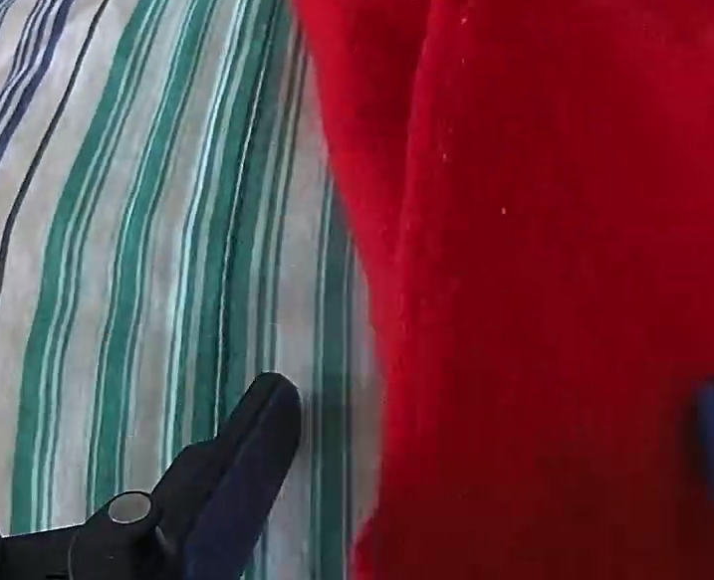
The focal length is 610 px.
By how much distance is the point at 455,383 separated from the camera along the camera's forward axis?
108 mm

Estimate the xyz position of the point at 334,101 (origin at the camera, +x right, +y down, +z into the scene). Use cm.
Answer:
(-0.6, -4.3, 13.9)

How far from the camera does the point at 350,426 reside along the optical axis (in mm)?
118

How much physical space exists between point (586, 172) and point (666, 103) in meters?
0.033

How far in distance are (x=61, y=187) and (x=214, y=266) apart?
0.163 ft

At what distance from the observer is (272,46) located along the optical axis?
15.9cm

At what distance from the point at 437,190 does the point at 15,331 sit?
0.101 meters

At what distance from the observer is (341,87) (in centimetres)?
13.8

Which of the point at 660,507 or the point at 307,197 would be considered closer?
the point at 660,507

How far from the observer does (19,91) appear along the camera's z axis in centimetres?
15.8

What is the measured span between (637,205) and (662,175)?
1.1 centimetres

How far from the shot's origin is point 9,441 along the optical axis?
11.8 centimetres

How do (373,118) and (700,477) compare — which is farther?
(373,118)

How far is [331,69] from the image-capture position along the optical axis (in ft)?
0.469

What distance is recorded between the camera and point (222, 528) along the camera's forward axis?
8.4 cm

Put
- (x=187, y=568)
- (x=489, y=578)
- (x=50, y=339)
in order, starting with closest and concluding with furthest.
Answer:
(x=187, y=568)
(x=489, y=578)
(x=50, y=339)

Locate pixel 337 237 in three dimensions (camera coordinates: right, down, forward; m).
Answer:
(-0.004, -0.011, 0.135)

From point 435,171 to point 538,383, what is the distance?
0.045 meters

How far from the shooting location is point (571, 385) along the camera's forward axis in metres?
0.107

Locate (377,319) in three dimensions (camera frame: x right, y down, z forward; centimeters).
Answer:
(0.4, 0.6, 12.2)

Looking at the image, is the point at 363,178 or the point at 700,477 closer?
the point at 700,477

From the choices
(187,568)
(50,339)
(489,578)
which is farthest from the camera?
(50,339)

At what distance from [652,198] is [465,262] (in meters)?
0.044
